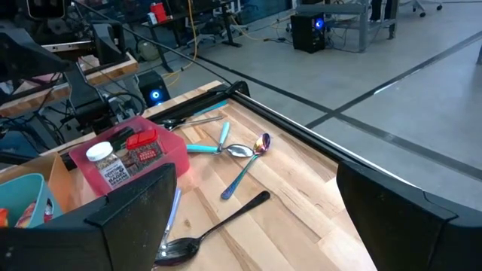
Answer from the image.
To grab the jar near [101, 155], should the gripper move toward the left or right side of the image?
left
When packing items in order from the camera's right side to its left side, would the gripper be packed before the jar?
yes
